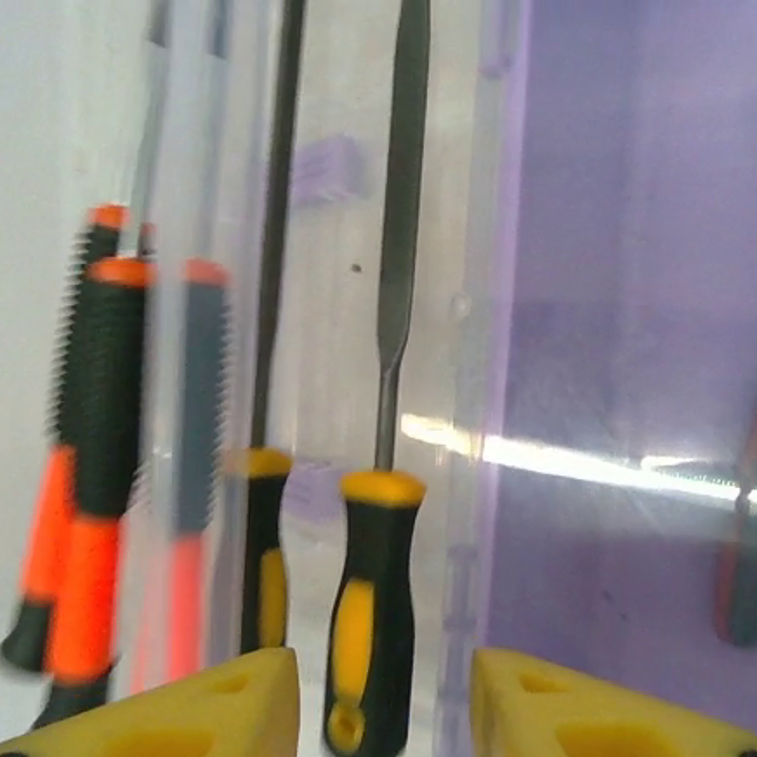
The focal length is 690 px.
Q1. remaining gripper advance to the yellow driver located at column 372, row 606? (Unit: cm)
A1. 3.5

